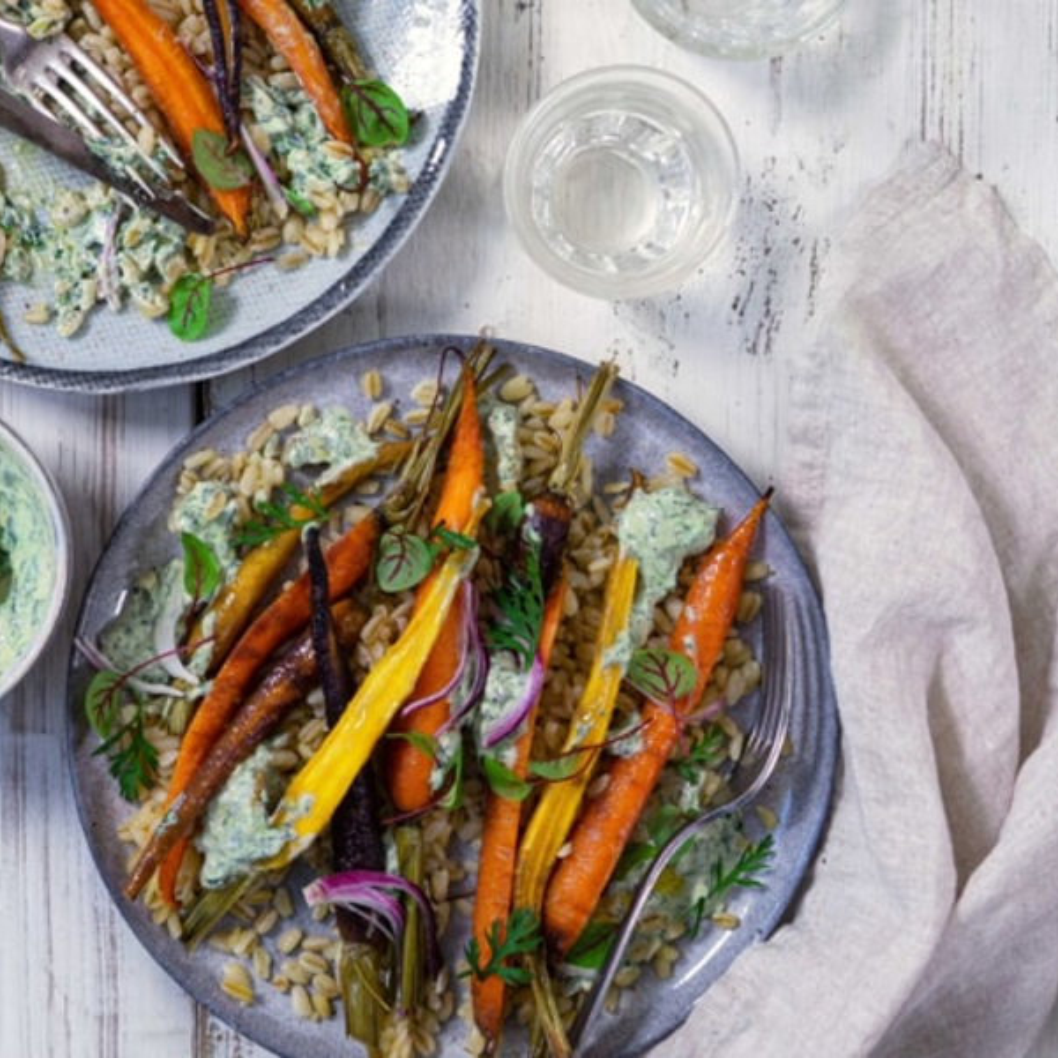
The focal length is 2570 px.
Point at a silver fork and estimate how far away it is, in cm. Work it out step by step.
Position in the image: (741, 789)
Edge pixels: (575, 1043), (790, 619)
Size in pixels = √((790 − 575)² + (1043 − 619)²) = 475 px
Physical size ≈ 15.5 cm
Depth = focal length × physical size ÷ size in pixels = 2570 × 15.5 ÷ 475 = 83.9 cm
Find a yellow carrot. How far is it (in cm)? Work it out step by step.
Position in the image: (371, 707)
Edge pixels: (272, 866), (484, 499)
Size in pixels = √((484 − 272)² + (866 − 499)²) = 424 px
Physical size ≈ 13.5 cm
Depth = focal length × physical size ÷ size in pixels = 2570 × 13.5 ÷ 424 = 81.8 cm
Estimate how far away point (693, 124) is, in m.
0.86
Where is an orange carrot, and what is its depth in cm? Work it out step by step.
Position in the image: (655, 748)
Edge pixels: (552, 949), (767, 491)
Size in pixels = √((767 − 552)² + (949 − 491)²) = 506 px
Physical size ≈ 16.4 cm
Depth = focal length × physical size ÷ size in pixels = 2570 × 16.4 ÷ 506 = 83.3 cm
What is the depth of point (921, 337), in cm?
85.5
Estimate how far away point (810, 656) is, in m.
0.85
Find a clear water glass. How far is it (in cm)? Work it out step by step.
Position in the image: (621, 182)
Edge pixels: (526, 249), (718, 113)
Size in pixels = √((718 − 526)² + (249 − 113)²) = 235 px
Physical size ≈ 7.9 cm
Depth = focal length × physical size ÷ size in pixels = 2570 × 7.9 ÷ 235 = 86.4 cm
